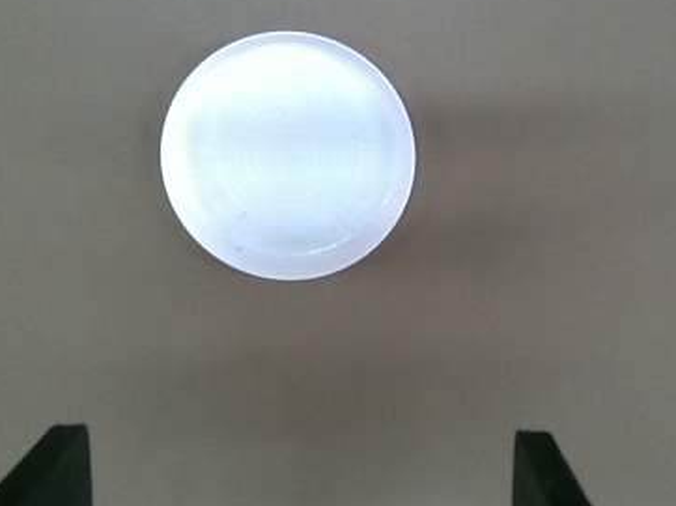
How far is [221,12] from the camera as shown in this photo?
1.663 feet

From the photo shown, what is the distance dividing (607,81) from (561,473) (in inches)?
17.83

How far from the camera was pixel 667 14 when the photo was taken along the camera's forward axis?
0.506 m

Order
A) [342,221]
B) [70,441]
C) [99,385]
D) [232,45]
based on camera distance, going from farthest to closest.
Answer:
1. [99,385]
2. [342,221]
3. [232,45]
4. [70,441]

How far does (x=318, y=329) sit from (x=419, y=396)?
0.332 feet

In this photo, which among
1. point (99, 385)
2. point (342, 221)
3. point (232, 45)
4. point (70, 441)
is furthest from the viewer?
point (99, 385)

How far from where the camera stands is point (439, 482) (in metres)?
0.628

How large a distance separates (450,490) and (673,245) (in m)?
0.274

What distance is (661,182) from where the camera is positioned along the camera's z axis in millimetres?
545

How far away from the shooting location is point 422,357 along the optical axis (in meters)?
0.592

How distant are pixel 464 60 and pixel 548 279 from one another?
18.5 cm

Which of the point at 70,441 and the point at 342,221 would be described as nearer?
the point at 70,441

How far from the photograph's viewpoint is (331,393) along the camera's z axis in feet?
1.978

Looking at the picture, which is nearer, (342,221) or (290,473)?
(342,221)

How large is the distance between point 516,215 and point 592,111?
0.097m

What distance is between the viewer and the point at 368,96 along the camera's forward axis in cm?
51.9

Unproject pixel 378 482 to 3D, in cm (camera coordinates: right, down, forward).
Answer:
(3.4, 19.2, 62.8)

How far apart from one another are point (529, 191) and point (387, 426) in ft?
0.741

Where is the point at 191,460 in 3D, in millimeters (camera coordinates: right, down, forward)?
(-122, 171, 623)

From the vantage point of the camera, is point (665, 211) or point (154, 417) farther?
point (154, 417)

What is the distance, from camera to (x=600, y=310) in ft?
1.896

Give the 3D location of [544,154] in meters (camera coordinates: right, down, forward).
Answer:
(0.156, -0.075, 0.539)

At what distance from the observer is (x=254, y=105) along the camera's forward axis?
1.716ft
